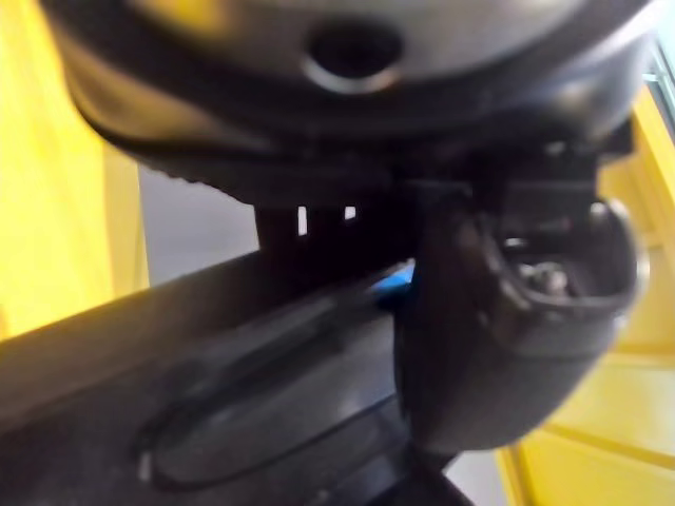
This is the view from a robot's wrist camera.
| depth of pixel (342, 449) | 4 inches |
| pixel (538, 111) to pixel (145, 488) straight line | 4 inches |
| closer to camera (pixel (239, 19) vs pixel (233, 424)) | pixel (239, 19) |
